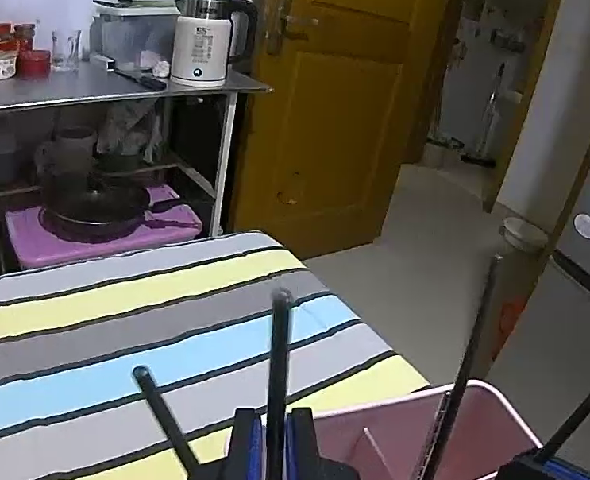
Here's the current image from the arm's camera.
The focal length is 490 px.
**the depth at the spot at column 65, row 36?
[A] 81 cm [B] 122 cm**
B

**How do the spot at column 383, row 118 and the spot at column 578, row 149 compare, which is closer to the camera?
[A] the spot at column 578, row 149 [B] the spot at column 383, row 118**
B

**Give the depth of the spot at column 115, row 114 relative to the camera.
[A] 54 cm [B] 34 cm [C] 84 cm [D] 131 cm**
D

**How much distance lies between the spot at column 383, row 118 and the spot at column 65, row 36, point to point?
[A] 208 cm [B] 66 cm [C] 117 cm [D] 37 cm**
C

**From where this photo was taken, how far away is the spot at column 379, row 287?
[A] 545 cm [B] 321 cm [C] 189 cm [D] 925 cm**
C

